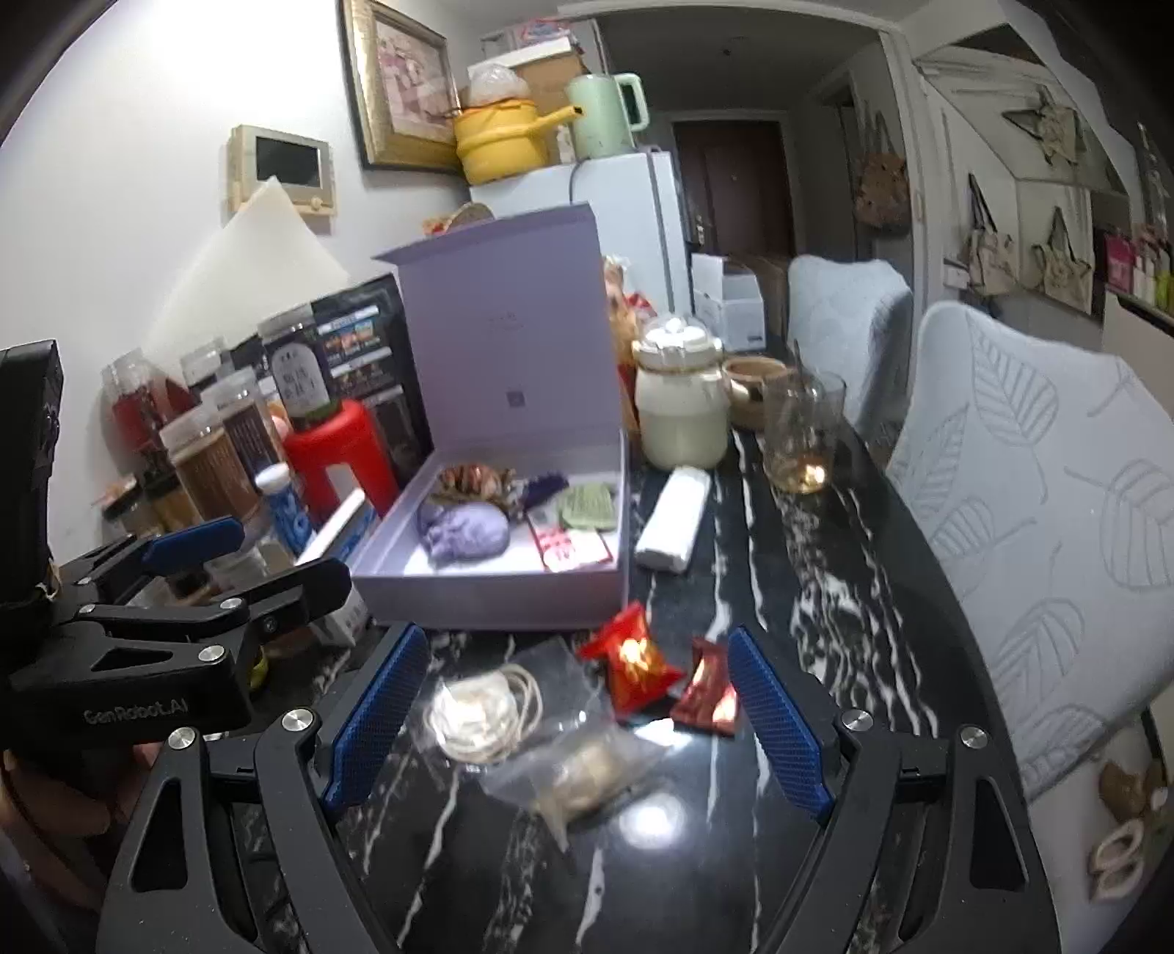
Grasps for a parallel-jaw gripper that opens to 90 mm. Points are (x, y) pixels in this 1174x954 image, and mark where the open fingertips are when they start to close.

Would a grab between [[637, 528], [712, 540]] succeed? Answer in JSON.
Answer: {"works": true}

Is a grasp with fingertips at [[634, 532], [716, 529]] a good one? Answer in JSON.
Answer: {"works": true}

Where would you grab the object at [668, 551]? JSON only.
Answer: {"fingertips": [[651, 508], [714, 520]]}

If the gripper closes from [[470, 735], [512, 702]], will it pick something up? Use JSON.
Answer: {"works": false, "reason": "too_narrow"}

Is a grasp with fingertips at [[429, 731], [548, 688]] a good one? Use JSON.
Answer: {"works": true}

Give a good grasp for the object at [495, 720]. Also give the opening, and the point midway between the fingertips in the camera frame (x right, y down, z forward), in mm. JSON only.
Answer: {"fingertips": [[440, 759], [544, 679]], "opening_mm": 90, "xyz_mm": [-55, 143, 267]}

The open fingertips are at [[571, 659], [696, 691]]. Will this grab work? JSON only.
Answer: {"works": true}

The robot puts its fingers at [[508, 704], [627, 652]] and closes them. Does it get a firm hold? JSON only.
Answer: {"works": false, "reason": "finger_hits_object"}

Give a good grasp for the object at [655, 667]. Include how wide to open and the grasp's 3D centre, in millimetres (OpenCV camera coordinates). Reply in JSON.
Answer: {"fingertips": [[591, 688], [671, 649]], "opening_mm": 60, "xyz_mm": [36, 111, 282]}

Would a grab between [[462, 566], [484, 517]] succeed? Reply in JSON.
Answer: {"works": true}

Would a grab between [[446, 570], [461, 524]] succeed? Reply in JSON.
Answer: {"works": true}

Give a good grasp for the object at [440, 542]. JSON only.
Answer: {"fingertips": [[429, 557], [514, 527]]}

